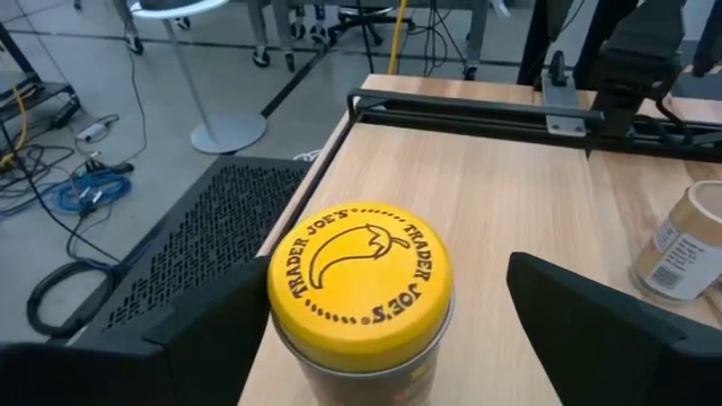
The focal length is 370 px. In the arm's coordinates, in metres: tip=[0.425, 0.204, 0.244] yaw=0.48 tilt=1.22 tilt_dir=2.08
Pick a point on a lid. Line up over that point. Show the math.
Lid: at (359, 271)
Going straight down, the gripper lands at: (397, 270)
Gap right in the picture ~ -0.010 m
Gap up in the picture ~ -0.014 m
Picture right, in the arm's axes = (cos(yaw), sin(yaw)) = (cos(0.48), sin(0.48)) = (0.887, 0.462)
Picture up, in the arm's axes = (-sin(yaw), cos(yaw)) = (-0.462, 0.887)
Move = gap right * picture right + gap up * picture up = -0.010 * (0.887, 0.462) + (-0.014) * (-0.462, 0.887) = (-0.002, -0.017) m
New position = tip + move = (0.425, 0.204) + (-0.002, -0.017) = (0.423, 0.187) m
Distance to move = sqrt((-0.002)**2 + (-0.017)**2) = 0.017 m
Lined up to begin with (within 0.02 m)? 0.017 < 0.02, so yes
